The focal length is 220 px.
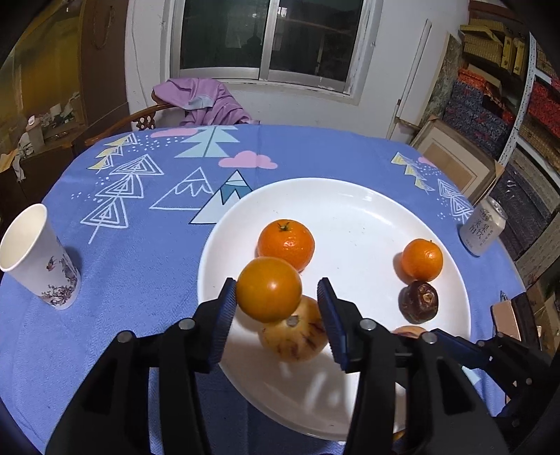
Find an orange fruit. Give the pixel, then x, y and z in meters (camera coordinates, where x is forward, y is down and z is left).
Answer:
(268, 288), at (0.108, 0.030, 0.004)

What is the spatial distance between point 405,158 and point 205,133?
443 mm

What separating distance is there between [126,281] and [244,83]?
119.1cm

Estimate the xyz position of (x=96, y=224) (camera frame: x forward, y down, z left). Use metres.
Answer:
(0.195, -0.008, 0.221)

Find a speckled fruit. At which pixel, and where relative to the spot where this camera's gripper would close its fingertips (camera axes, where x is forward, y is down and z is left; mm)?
(293,336), offset (-15, 27, -10)

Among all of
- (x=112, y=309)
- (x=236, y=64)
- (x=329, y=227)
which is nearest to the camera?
(x=112, y=309)

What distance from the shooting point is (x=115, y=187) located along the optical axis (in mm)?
243

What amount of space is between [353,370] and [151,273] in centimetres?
17.8

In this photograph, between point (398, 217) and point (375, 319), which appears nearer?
point (375, 319)

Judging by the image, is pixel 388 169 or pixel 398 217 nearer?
pixel 398 217

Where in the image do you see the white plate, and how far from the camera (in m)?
(350, 203), 0.245 m

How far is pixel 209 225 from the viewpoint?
21.8cm

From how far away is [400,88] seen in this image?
38.88 inches

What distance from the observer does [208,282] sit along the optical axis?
0.454 ft

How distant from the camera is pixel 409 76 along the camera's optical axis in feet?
2.953

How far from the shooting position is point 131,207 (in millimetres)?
222

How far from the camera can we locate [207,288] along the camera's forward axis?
0.135m

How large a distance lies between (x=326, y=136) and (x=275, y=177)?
0.204m

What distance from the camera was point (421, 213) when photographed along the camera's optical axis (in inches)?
11.61

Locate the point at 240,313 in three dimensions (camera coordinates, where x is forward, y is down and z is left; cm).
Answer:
(14.7, 6.0, 2.6)

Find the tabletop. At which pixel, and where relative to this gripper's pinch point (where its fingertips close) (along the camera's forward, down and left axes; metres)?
[140, 245], offset (0.058, -0.020, 0.139)

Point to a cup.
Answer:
[34, 256]
